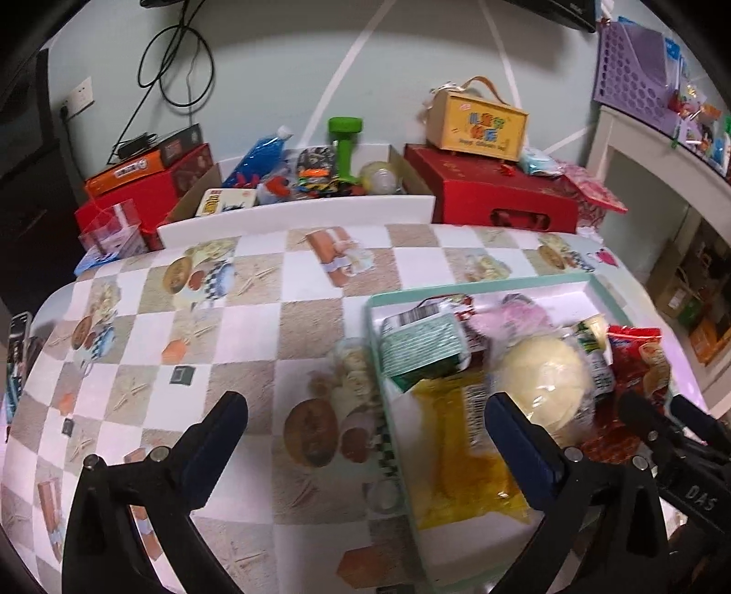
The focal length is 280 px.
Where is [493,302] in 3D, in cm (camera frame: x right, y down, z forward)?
(13.2, -1.3, 26.7)

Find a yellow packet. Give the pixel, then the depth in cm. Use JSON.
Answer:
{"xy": [462, 457], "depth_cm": 13.6}

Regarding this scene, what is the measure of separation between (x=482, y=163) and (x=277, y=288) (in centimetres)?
49.6

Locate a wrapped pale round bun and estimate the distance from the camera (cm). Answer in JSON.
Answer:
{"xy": [546, 379], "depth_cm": 12.2}

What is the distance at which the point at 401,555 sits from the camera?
0.422ft

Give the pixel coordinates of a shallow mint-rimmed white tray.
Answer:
(371, 347)

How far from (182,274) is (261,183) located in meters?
0.29

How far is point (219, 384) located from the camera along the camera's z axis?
0.684ft

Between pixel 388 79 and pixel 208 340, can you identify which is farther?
pixel 388 79

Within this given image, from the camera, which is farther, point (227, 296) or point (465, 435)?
point (227, 296)

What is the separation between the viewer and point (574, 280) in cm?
27.2

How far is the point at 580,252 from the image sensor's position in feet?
1.13

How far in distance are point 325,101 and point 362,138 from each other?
0.407 feet

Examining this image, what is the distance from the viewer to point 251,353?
0.759ft

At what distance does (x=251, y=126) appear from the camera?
19.30 inches

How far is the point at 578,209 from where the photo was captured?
0.44 m

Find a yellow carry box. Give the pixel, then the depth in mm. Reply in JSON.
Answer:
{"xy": [475, 124], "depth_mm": 448}

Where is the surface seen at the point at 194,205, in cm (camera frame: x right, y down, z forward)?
(-31.8, -20.4, 42.9)

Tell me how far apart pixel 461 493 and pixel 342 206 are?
34.0 centimetres

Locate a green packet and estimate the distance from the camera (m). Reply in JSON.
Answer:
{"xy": [423, 347], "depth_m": 0.191}

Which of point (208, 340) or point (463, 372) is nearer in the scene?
point (463, 372)

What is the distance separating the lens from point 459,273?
30.3cm
